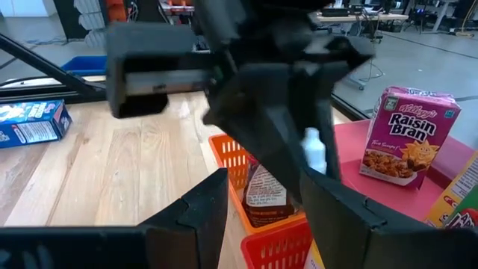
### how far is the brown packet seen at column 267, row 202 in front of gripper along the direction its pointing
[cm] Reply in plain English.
Only counting the approach direction, the brown packet seen at column 267, row 202 is forward of the fingertip plane by 9.5 centimeters.

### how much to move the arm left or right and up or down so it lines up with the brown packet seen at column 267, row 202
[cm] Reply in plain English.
In the plane at right angles to the fingers, the tool must move to align with the brown packet seen at column 267, row 202 by 1.6 centimeters to the right and 8.4 centimeters down.

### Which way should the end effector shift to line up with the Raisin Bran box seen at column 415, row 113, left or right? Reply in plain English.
In this image, the Raisin Bran box seen at column 415, row 113 sits on the gripper's right.

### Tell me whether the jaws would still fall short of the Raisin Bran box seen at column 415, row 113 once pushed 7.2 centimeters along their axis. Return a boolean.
True

